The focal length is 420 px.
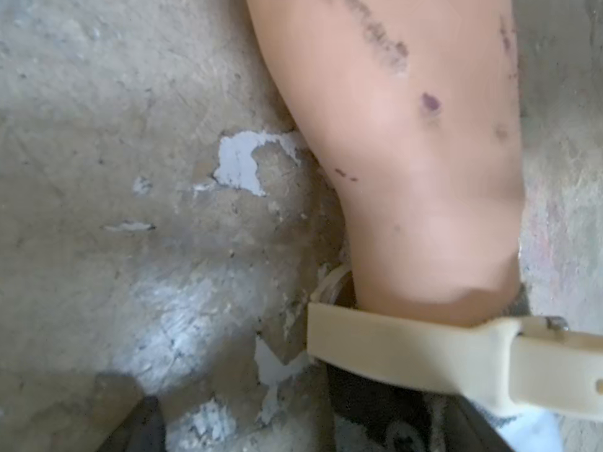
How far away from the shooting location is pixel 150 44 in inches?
3.84

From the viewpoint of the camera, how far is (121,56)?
9.4 centimetres

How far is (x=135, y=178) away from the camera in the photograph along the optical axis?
0.097 m

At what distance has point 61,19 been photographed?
0.086 meters

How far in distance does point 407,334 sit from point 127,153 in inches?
3.00

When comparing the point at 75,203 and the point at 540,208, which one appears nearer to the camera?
the point at 75,203

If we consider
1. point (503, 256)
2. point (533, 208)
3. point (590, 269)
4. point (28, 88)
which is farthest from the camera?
point (590, 269)

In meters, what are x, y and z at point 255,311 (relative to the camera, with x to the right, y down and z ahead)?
(-0.013, 0.022, 0.119)

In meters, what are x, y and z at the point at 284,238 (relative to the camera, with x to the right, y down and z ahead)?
(-0.005, 0.003, 0.123)

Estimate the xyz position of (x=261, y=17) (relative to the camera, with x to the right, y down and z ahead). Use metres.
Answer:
(-0.009, -0.045, 0.092)

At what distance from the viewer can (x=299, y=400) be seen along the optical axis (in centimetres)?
12.9

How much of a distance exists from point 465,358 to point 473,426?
1.4 cm

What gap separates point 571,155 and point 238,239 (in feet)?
0.744

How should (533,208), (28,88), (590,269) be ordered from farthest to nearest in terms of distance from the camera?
(590,269) > (533,208) > (28,88)

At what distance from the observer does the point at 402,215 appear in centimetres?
9.9

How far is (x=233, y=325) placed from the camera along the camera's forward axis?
0.115 meters

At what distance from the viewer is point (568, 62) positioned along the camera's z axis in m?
0.243

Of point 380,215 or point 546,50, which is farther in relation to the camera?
point 546,50

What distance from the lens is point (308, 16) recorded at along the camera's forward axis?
86 mm

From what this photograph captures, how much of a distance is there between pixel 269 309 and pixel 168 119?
5.6 centimetres

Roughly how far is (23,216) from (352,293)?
8.5 centimetres

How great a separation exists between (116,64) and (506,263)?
0.106 meters

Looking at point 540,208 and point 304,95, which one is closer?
point 304,95
